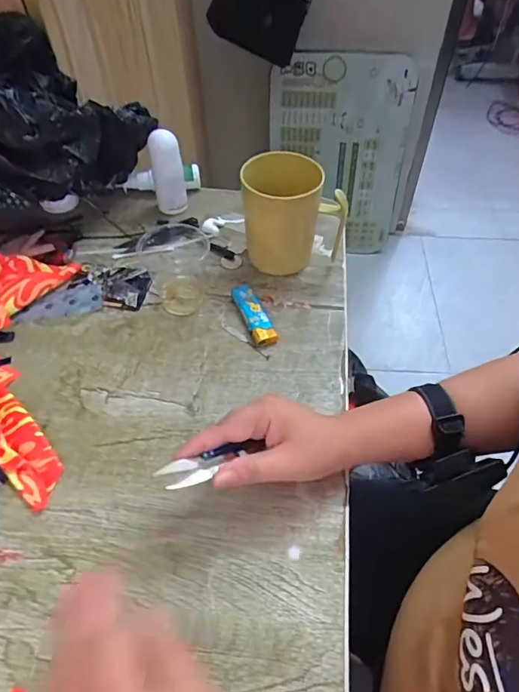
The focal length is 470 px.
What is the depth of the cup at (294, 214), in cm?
50.9
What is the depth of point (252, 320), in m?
0.480
